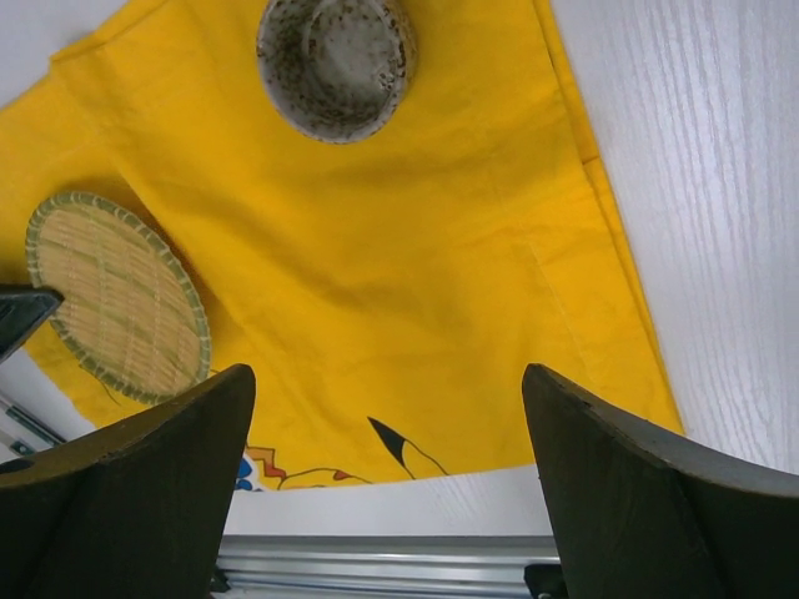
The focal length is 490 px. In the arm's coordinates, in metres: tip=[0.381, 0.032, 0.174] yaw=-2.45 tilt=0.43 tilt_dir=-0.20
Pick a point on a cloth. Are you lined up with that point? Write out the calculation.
Cloth: pixel (390, 275)
Where the gripper would land: (467, 205)
Offset right in the picture ≈ -0.046 m
Offset up in the picture ≈ -0.053 m
Picture right, in the arm's axes = (cos(yaw), sin(yaw)) = (cos(-2.45), sin(-2.45)) = (-0.770, -0.638)
Picture up, in the arm's axes = (-sin(yaw), cos(yaw)) = (0.638, -0.770)
Move = offset right × picture right + offset up × picture up = -0.046 × (-0.770, -0.638) + (-0.053) × (0.638, -0.770) = (0.002, 0.070) m
Goal = tip + move = (0.381, 0.032) + (0.002, 0.070) = (0.383, 0.102) m
Length of the move = √(0.002² + 0.070²) = 0.070 m
Lined up (within 0.02 m)? 0.070 ≥ 0.02, so no
